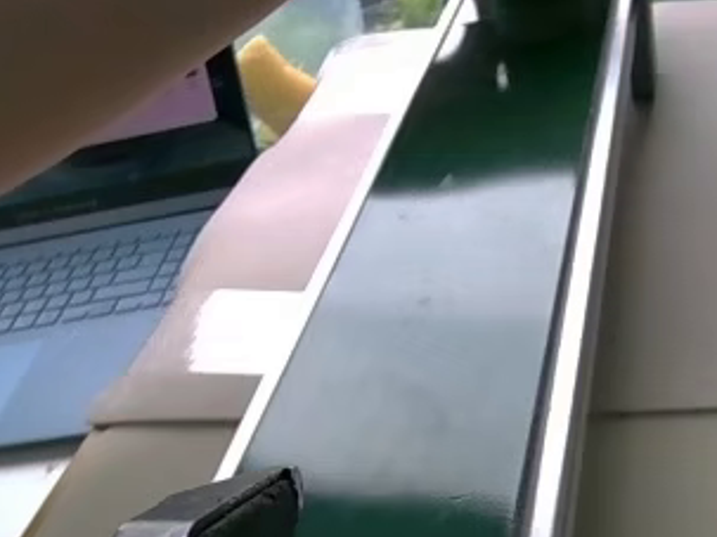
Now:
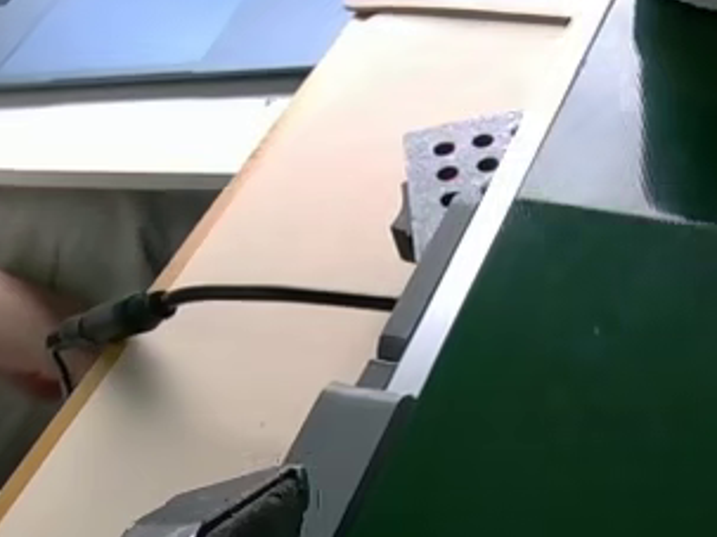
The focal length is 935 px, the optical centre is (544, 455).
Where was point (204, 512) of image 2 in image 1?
on the gripper
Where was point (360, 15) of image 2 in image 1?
[98, 428]
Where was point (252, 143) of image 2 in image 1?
[33, 509]
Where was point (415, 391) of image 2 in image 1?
out of view
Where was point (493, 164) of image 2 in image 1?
out of view
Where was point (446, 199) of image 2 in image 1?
out of view
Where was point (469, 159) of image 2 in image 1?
out of view
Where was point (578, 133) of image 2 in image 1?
out of view
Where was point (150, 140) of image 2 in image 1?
out of view
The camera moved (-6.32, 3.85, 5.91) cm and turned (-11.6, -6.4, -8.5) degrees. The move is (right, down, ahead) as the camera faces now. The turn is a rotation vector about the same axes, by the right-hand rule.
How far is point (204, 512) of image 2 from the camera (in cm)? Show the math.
Match in image 1: it moves with the camera, so can't triangulate
Depth by eye ≈ 8.1 cm
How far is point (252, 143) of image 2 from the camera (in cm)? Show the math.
Match in image 1: (33, 509)
Lens distortion: too large to triangulate
Depth by eye ≈ 39.1 cm
